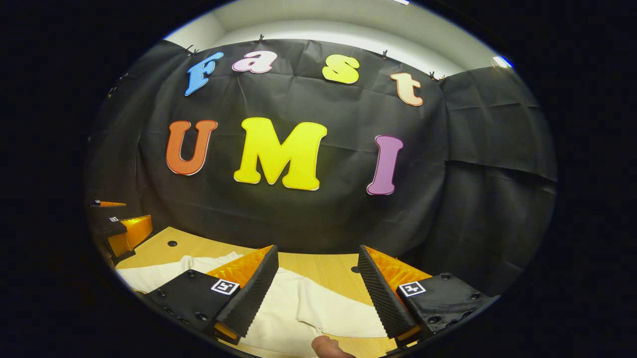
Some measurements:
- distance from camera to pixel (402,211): 790 mm
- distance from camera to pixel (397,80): 715 mm
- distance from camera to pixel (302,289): 412 mm
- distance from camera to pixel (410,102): 736 mm
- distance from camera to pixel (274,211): 692 mm
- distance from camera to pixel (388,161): 744 mm
